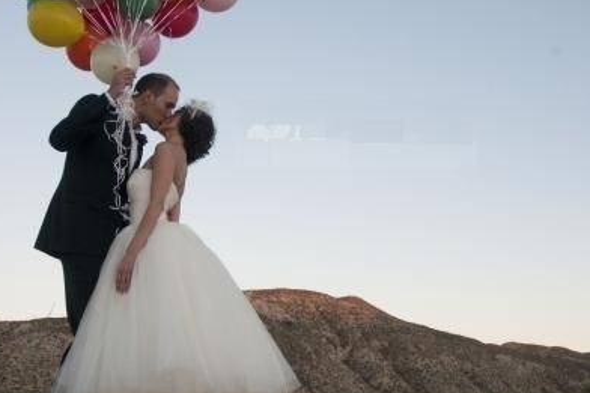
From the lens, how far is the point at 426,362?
5298 cm

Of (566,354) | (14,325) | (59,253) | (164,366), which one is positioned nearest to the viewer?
(164,366)

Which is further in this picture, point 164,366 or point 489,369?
point 489,369

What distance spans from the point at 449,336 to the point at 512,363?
5353 millimetres

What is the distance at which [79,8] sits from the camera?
6.94 metres

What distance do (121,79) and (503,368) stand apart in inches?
2073

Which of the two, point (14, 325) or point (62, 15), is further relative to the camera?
point (14, 325)

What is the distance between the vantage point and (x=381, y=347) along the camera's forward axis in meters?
54.5

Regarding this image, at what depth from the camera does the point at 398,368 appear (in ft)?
171

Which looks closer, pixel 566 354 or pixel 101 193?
pixel 101 193

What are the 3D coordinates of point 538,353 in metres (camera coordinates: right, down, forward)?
(19.75, 12.70, 65.36)

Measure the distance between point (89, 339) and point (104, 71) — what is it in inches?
93.7

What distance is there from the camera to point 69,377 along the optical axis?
17.8 feet

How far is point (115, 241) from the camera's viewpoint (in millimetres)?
6023

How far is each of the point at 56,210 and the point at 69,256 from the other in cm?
37

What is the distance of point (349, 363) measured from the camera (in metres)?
51.6

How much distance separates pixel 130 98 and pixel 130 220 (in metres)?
0.96

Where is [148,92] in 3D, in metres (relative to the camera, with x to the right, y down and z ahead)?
(-1.10, -0.78, 6.12)

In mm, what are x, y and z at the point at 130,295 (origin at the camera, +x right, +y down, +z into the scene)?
(-1124, 674, 5682)

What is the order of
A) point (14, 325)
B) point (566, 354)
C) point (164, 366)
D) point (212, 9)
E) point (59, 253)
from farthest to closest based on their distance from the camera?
point (566, 354) → point (14, 325) → point (212, 9) → point (59, 253) → point (164, 366)

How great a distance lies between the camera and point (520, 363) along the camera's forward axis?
185 feet

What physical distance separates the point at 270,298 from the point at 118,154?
53102 mm

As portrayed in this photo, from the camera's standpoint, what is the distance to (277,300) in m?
58.8
